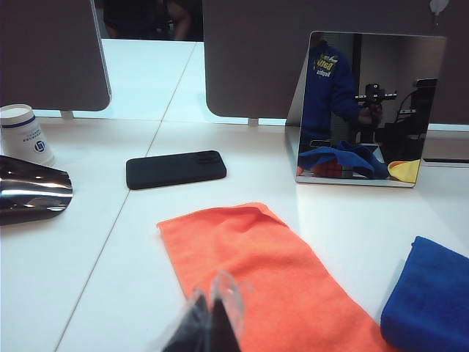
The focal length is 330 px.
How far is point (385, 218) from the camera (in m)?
0.48
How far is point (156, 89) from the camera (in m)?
0.88
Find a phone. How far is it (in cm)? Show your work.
Pixel: (176, 169)
Edge pixels: (126, 175), (223, 163)
Span in pixels = sqrt((223 - 126)^2 + (175 - 163)^2) = 98 px
True span ≈ 16.2 cm
Distance = focal length * true span / span in pixels = 330 * 16.2 / 98 = 54.6 cm
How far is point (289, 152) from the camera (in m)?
0.63
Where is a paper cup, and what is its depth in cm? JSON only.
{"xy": [23, 138], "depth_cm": 52.0}
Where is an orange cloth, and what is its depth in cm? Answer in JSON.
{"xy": [298, 311], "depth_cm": 33.6}
